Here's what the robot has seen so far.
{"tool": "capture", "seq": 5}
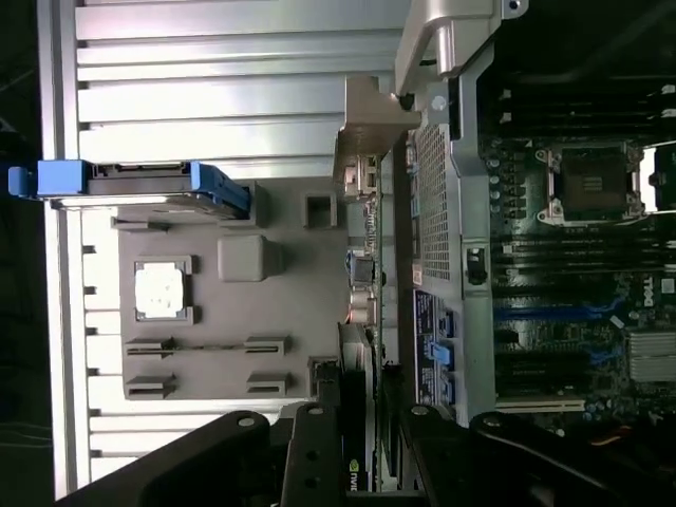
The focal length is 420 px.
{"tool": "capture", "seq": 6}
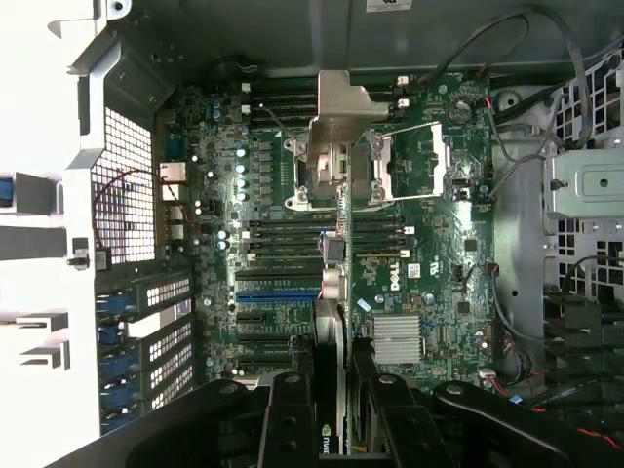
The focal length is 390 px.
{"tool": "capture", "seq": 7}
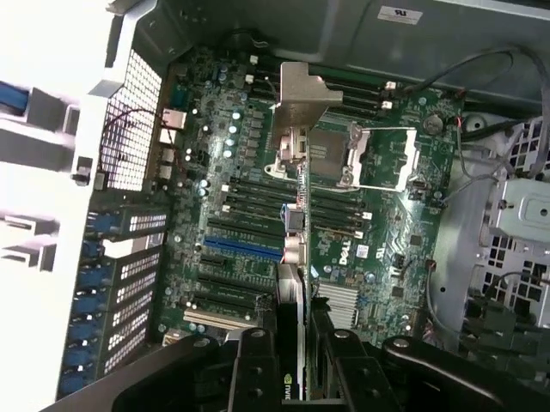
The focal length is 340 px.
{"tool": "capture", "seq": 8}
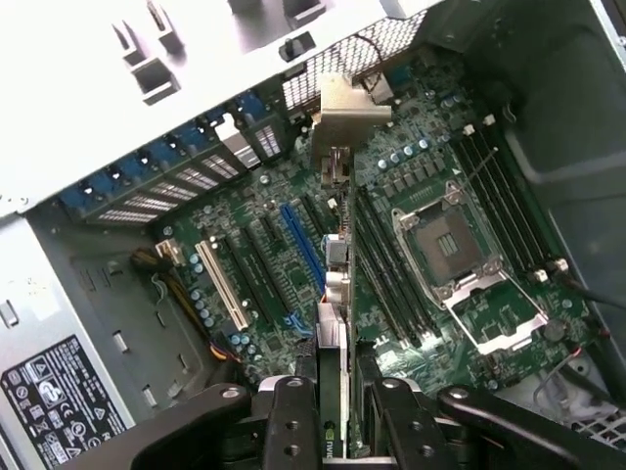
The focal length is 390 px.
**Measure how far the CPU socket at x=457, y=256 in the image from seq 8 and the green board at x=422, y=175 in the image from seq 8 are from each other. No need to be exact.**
0.08 meters

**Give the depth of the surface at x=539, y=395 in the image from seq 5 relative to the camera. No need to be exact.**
0.38 meters

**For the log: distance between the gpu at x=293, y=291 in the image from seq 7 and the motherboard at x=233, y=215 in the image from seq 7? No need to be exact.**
0.22 meters

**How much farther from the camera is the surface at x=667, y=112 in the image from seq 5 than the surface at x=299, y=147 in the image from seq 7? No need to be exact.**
0.21 meters

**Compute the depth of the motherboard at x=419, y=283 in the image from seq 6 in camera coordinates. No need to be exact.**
0.36 meters

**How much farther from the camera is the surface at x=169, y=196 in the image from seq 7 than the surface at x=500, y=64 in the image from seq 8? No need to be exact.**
0.06 meters

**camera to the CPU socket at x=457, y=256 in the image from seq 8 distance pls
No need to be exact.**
0.35 meters

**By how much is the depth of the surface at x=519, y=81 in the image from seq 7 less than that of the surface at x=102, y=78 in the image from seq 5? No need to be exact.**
0.09 meters

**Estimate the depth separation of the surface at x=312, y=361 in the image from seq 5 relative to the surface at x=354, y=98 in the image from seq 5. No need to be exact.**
0.25 meters

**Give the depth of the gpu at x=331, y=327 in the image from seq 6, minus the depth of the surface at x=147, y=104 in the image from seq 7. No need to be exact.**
-0.16 meters

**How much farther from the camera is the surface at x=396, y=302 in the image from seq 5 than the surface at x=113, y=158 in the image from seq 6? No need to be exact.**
0.12 meters

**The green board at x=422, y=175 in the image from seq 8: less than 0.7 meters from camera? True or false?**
True

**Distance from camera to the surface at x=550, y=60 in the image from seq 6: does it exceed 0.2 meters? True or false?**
True

